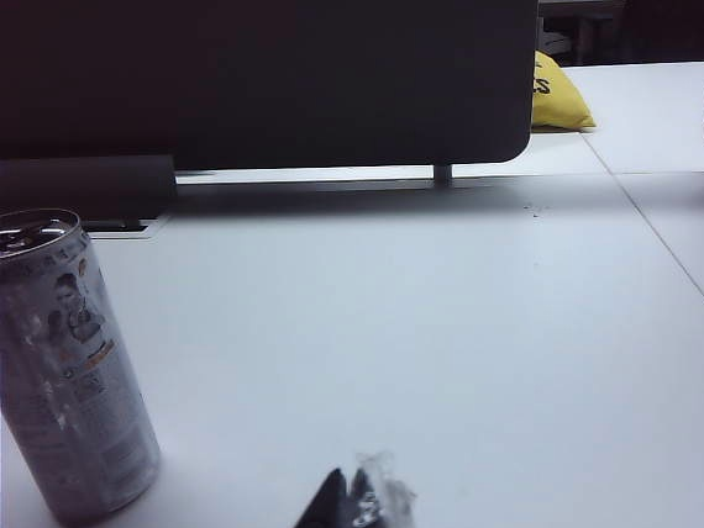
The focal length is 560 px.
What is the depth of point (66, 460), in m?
0.261
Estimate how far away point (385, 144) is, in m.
0.643
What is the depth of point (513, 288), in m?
0.455
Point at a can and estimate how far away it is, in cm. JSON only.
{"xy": [68, 365], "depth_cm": 24.4}
